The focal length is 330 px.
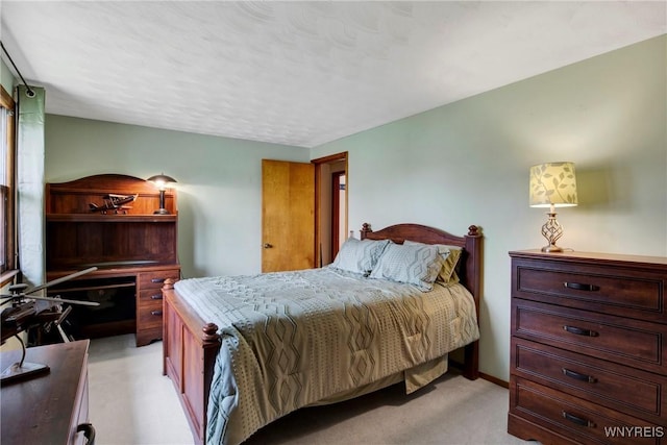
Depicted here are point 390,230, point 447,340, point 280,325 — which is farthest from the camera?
point 390,230

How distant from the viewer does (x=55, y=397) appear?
0.88 m

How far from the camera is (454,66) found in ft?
7.59

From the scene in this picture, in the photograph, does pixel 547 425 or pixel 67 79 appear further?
pixel 67 79

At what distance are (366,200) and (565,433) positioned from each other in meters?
2.81

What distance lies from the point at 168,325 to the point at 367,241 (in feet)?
6.50

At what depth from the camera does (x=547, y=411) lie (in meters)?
1.90

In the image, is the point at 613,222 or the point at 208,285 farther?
the point at 208,285

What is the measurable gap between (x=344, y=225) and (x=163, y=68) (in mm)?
2939

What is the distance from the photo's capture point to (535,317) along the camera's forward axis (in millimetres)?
1968

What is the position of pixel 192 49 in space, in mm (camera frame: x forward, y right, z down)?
(2113, -893, -1094)

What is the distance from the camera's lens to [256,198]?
4.68 meters

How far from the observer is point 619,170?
6.83 ft

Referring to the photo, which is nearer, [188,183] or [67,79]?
[67,79]

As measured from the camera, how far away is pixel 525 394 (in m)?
2.00

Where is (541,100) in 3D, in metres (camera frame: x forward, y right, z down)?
(2.44, 1.52, -0.89)

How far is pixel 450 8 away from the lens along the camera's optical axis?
168 cm

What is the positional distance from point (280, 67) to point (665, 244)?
2.62m

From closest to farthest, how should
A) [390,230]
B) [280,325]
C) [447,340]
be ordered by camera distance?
1. [280,325]
2. [447,340]
3. [390,230]

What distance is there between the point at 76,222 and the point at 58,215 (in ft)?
1.02

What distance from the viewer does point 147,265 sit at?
373 centimetres

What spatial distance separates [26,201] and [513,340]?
12.3 ft

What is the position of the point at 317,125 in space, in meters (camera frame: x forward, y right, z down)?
(3.88, -0.19, -1.13)
